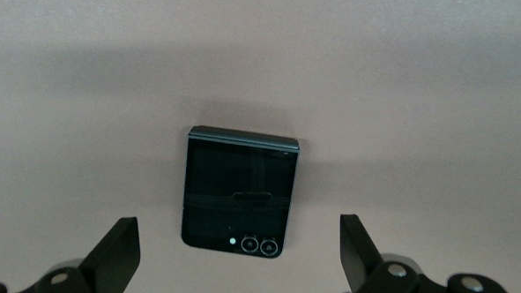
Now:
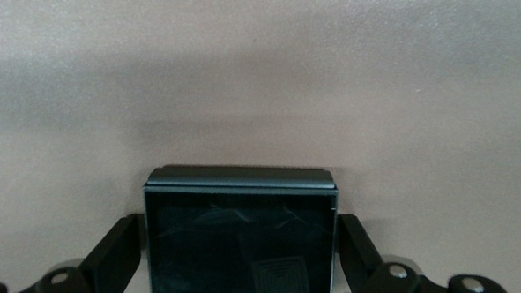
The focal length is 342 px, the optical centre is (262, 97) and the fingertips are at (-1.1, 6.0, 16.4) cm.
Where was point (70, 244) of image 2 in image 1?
[134, 167]
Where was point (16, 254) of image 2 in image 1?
[100, 170]
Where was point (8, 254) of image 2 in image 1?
[96, 170]
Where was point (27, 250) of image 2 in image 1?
[108, 168]
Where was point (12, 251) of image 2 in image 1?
[99, 168]
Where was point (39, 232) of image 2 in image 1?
[116, 158]
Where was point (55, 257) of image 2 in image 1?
[124, 174]
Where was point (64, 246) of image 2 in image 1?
[131, 168]
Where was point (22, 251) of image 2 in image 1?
[104, 169]
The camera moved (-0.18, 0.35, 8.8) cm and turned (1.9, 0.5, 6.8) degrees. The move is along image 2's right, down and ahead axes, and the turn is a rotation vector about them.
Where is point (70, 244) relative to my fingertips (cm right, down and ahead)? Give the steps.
In image 1: (134, 167)
Lens distortion: small
Without the rotation = (134, 167) rotated by (-1.9, -0.5, -6.8) degrees = (140, 194)
Parallax in x = 140 - 70 = 70 px
Pixels from centre = 140 - 262 = -122 px
Depth = (focal length · move right - pixels from centre · move ahead) / parallax = (342 · (-0.18) - (-122) · 8.8) / 70 = (-61.56 - (-1073.6)) / 70 = 1012.04 / 70 = 14.5 cm
Right of the camera = (x - centre x) · depth / focal length = (70 - 262) · 14.5 / 342 = -8.1 cm
Down from the camera = (y - centre y) · depth / focal length = (244 - 97) · 14.5 / 342 = 6.2 cm
From the fingertips = (right, down, depth) - fingertips = (-8.1, 6.2, 14.5) - (-1.1, 6.0, 16.4) = (-7.0, 0.2, -1.9) cm
Between the fingers? no
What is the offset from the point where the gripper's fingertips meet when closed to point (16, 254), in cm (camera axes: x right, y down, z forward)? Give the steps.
In image 1: (100, 170)
Lens distortion: small
Without the rotation = (100, 170) rotated by (-1.9, -0.5, -6.8) degrees = (106, 201)
Parallax in x = 106 - 16 = 90 px
Pixels from centre = 106 - 262 = -156 px
Depth = (focal length · move right - pixels from centre · move ahead) / parallax = (342 · (-0.18) - (-156) · 8.8) / 90 = (-61.56 - (-1372.8)) / 90 = 1311.24 / 90 = 14.6 cm
Right of the camera = (x - centre x) · depth / focal length = (16 - 262) · 14.6 / 342 = -10.5 cm
Down from the camera = (y - centre y) · depth / focal length = (254 - 97) · 14.6 / 342 = 6.7 cm
From the fingertips = (right, down, depth) - fingertips = (-10.5, 6.7, 14.6) - (-1.1, 6.0, 16.4) = (-9.4, 0.7, -1.8) cm
Between the fingers? no
